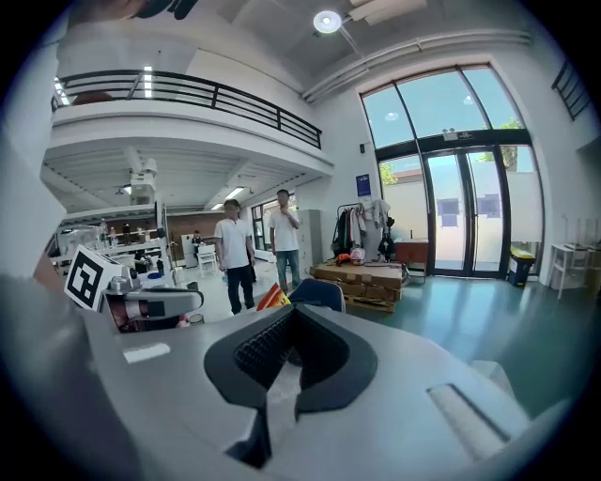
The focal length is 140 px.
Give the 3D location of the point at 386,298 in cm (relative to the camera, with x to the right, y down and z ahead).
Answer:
(110.8, 76.6, 153.7)

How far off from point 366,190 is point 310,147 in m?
1.427

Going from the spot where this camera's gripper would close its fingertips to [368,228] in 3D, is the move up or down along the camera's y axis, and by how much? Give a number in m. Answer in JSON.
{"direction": "up", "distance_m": 0.215}

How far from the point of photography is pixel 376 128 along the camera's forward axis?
2495mm

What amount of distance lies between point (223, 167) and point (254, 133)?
133.9 cm

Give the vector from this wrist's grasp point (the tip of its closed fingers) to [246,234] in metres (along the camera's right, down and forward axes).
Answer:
(-0.671, -0.089, 1.718)

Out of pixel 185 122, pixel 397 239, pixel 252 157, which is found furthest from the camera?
pixel 397 239

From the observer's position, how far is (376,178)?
253.2 cm

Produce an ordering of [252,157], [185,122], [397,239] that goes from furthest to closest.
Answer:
[397,239] > [252,157] > [185,122]

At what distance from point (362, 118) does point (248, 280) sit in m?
3.882

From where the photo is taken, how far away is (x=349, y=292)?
1.858 meters

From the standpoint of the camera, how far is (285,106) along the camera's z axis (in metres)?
2.539

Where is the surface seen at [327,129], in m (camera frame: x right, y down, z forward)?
(0.752, -2.757, 3.097)

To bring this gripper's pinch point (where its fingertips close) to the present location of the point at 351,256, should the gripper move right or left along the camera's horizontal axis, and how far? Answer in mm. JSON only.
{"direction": "right", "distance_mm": 866}

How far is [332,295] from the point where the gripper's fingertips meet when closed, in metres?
0.753

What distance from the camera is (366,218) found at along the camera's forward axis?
100.78 inches

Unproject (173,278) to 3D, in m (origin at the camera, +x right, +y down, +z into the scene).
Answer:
(-1.736, 0.579, 1.574)

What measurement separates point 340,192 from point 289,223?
1.730m

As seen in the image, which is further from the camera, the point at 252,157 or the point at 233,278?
the point at 252,157

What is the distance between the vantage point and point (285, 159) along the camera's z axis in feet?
7.332

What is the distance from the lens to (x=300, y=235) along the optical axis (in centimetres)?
356.7

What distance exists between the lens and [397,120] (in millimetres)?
2126

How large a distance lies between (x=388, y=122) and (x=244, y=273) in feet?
13.109

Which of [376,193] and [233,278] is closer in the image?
[233,278]

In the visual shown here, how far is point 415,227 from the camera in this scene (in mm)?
2303

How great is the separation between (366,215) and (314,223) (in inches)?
51.58
